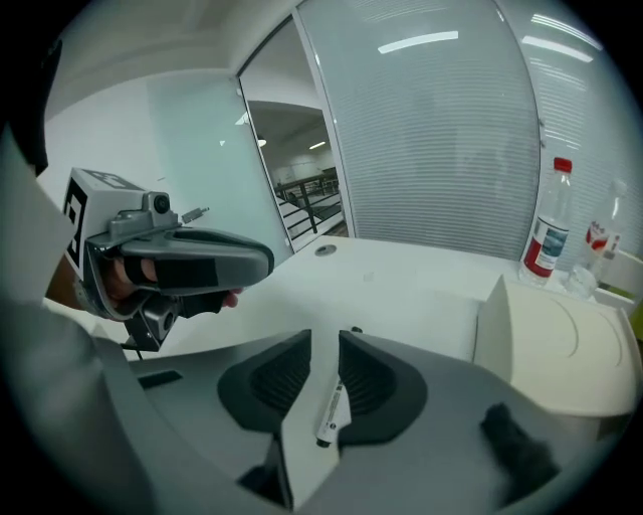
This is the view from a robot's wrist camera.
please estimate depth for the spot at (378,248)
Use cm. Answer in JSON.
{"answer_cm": 39.4}

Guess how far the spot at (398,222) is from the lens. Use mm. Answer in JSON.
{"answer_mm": 902}

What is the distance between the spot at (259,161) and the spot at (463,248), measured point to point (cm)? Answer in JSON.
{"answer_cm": 190.6}

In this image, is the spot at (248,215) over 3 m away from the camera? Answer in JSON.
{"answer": false}

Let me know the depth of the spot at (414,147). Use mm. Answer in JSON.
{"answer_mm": 619}

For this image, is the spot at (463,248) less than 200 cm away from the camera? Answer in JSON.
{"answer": true}

